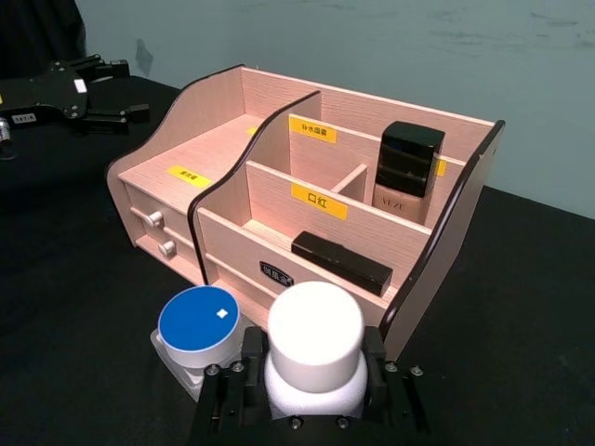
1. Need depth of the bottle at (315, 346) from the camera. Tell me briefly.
Somewhere near 12.2 cm.
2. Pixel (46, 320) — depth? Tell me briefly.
30.9 cm or so.
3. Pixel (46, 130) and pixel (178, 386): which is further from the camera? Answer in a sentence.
It's pixel (46, 130).
